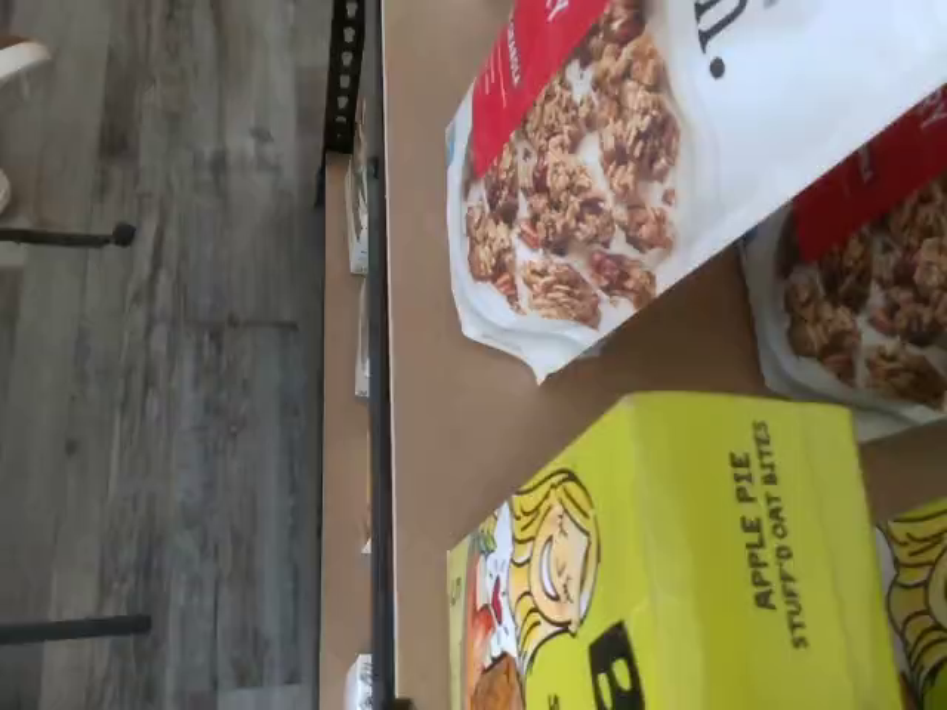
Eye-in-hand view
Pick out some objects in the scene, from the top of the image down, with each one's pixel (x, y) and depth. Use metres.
white granola bag: [601, 153], 0.245 m
white granola bag: [861, 326], 0.305 m
yellow snack box: [684, 550], 0.158 m

